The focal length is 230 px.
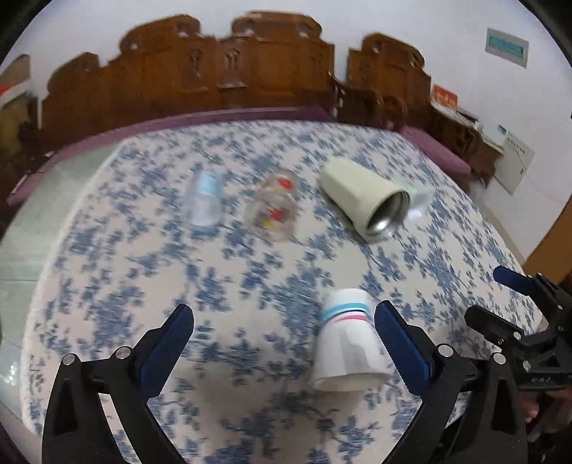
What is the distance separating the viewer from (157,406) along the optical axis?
0.452ft

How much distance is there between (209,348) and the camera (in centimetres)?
19.2

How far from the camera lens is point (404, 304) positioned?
0.24m

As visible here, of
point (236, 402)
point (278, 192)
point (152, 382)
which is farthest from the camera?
point (278, 192)

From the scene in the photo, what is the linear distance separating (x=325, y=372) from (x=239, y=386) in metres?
0.09

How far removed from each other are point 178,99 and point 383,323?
139.9 centimetres

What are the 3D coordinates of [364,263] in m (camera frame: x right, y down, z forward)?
(0.105, 0.042, 0.286)

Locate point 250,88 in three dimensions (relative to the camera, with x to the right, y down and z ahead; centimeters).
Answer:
(-19.9, -82.5, 108.2)

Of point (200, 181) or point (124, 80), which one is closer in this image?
point (200, 181)

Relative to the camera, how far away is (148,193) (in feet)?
1.17

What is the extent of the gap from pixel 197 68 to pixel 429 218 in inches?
52.06

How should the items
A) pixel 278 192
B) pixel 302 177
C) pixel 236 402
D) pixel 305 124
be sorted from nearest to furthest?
pixel 236 402
pixel 278 192
pixel 302 177
pixel 305 124

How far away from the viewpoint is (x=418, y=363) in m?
0.06

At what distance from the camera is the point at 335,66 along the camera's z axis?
1124mm

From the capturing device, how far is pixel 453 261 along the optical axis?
30.3cm

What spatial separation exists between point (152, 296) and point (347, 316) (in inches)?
8.42

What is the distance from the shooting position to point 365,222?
27.0 centimetres

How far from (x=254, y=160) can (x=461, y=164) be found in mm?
1195

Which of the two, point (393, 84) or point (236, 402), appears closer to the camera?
point (236, 402)

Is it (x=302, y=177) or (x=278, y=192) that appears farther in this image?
(x=302, y=177)

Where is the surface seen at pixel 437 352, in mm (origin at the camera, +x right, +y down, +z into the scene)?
(58, 45, 61)

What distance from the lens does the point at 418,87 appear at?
1.17 meters

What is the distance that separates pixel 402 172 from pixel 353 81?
3.444 ft
